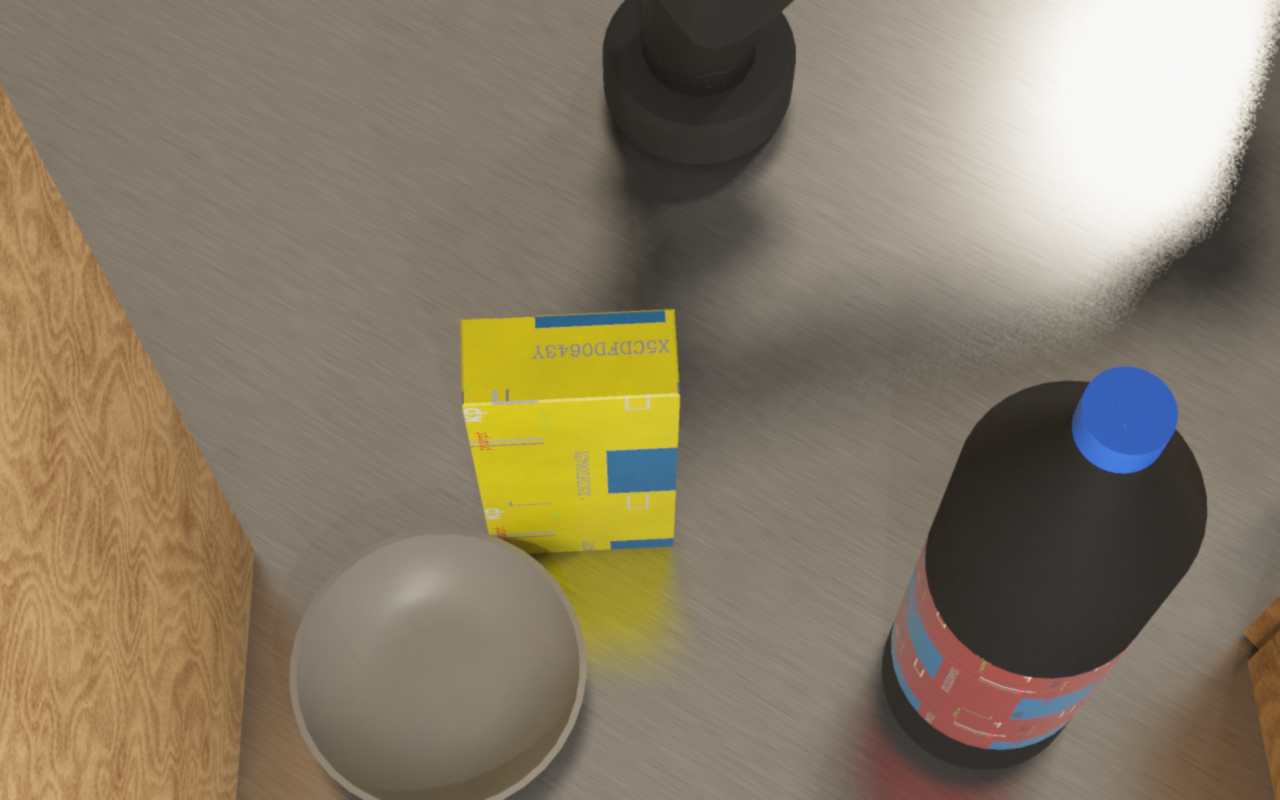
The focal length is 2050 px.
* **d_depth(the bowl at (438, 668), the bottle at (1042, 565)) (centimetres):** 24
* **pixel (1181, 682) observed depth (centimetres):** 93
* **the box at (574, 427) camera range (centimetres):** 81
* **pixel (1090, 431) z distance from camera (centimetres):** 64
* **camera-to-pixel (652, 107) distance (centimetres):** 100
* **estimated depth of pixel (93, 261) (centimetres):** 67
